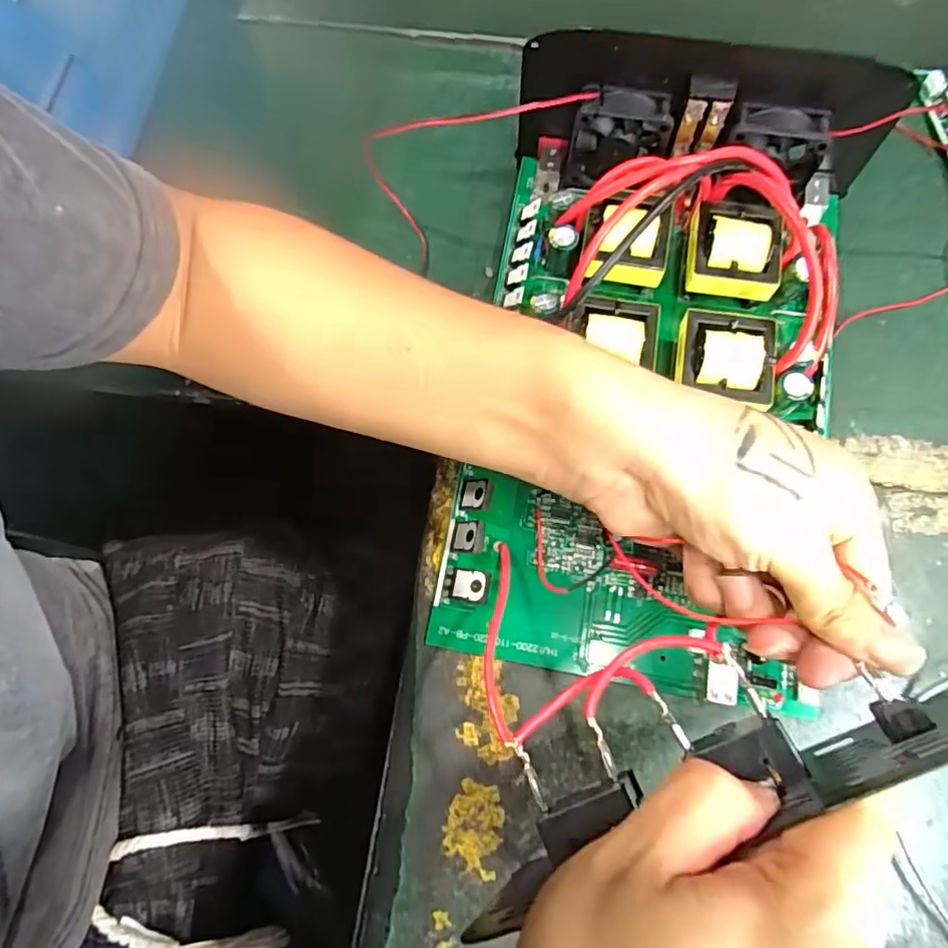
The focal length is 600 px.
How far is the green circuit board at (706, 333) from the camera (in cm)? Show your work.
Opposite edges: (689, 38), (585, 676)
True size ≈ 31.4 cm
Apparent size = √((689 - 585)² + (676 - 38)²) = 646 px
Distance from the camera = focal length × true size / apparent size = 600 × 31.4 / 646 = 29.2 cm
